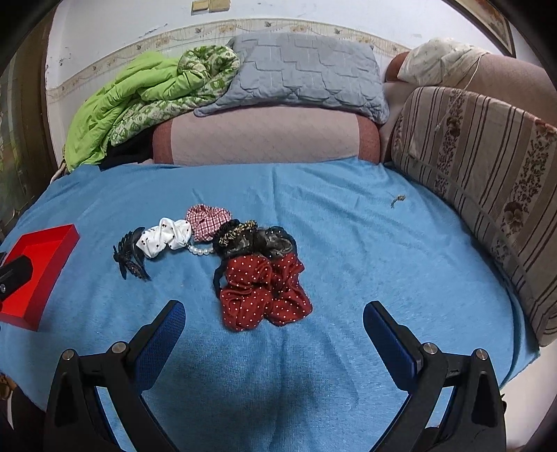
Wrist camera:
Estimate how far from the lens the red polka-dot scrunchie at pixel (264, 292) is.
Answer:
That's 0.206 meters.
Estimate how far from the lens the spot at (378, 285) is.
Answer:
That's 0.256 meters.
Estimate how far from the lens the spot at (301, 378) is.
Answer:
That's 0.167 meters.
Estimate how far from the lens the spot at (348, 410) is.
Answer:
That's 0.138 meters.
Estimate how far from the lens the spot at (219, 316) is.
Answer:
That's 0.222 meters.
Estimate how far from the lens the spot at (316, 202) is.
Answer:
That's 0.425 meters.
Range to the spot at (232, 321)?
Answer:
Looks like 0.190 meters.
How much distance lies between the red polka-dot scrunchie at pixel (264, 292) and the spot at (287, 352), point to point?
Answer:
I'd say 0.066 meters.
